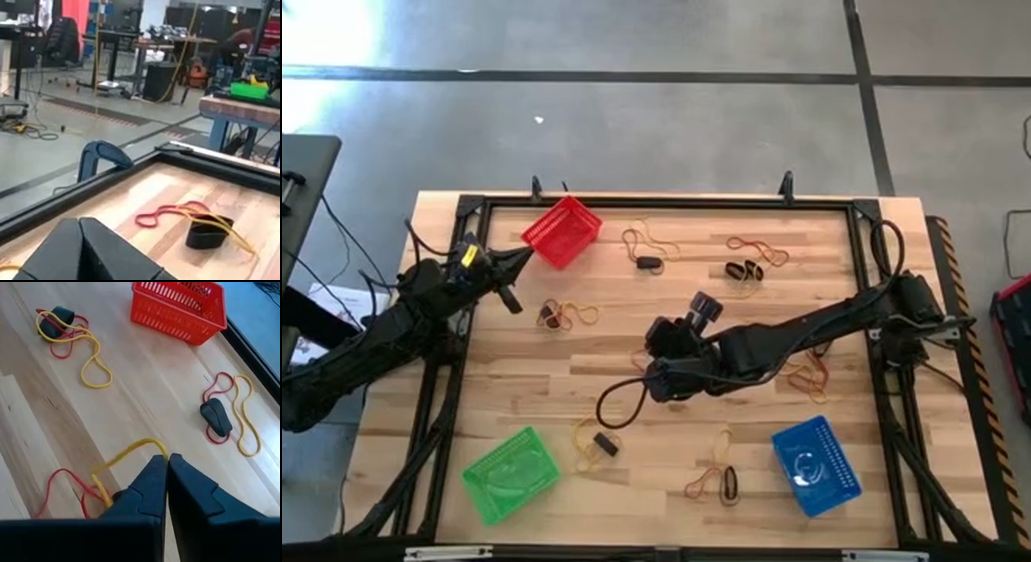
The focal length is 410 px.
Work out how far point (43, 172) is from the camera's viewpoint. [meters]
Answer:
3.06 m.
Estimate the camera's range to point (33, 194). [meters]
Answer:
2.66 m.
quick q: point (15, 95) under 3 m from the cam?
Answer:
Nope.
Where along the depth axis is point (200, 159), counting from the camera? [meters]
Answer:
0.86 m.
